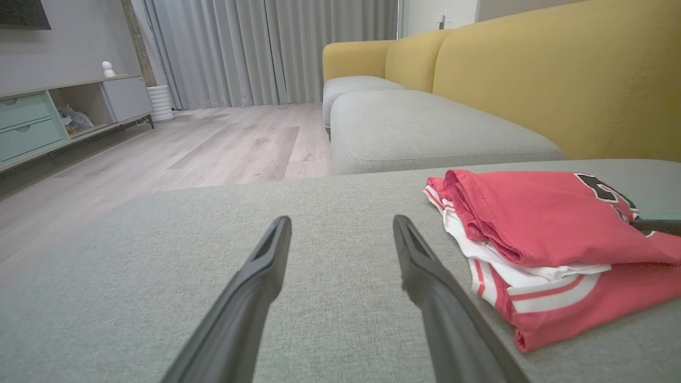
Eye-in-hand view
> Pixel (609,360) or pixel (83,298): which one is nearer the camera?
Pixel (609,360).
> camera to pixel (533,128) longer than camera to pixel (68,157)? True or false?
False.
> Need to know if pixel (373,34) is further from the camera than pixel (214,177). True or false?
True.
